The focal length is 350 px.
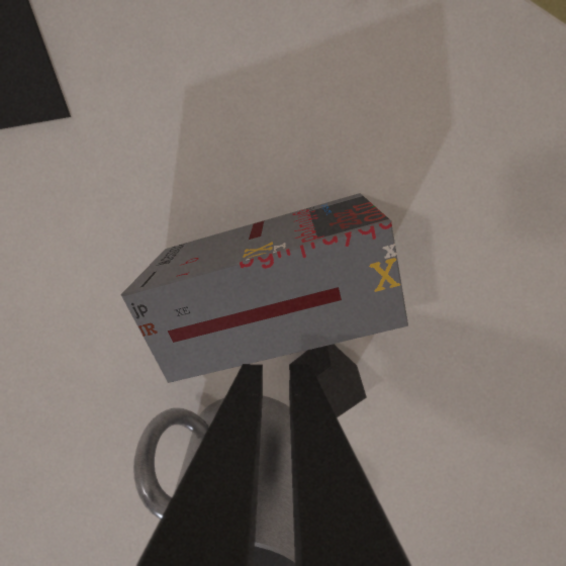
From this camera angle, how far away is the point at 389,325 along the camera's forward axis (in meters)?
0.149

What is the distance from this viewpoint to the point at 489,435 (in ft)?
0.844

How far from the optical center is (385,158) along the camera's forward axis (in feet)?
0.585

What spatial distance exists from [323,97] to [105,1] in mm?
104

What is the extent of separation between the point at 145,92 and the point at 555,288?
0.822ft

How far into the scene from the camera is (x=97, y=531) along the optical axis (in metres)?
0.306

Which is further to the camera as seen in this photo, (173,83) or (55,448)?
(55,448)

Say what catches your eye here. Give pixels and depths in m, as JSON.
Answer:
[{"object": "block", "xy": [335, 376], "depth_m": 0.196}, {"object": "box", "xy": [270, 289], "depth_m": 0.142}]

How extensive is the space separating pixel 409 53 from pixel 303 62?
4.9 centimetres

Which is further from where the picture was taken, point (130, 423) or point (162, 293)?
point (130, 423)

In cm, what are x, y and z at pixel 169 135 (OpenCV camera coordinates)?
(-5.7, -7.3, 17.4)

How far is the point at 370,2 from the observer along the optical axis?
0.152 m

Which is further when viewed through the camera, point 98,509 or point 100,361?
point 98,509

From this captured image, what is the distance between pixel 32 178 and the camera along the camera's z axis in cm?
18.3

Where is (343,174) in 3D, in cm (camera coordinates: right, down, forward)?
(3.1, -5.7, 18.2)

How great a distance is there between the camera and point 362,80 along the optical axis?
0.164m

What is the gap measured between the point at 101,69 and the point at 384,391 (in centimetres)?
24.6

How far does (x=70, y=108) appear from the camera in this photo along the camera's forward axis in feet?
0.555
